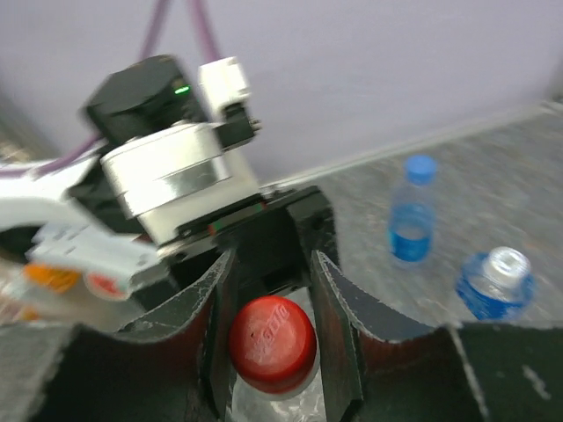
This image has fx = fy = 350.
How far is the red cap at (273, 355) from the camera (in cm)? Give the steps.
True size ≈ 3.2 cm
Endpoints: (273, 295), (273, 393)
Size in the image = 393 − 295 = 98 px
Depth = focal length × true size / size in the image = 350 × 3.2 / 98 = 11.4 cm
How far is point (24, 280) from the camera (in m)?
0.695
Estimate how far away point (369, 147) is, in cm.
77.1
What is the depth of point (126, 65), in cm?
54.1
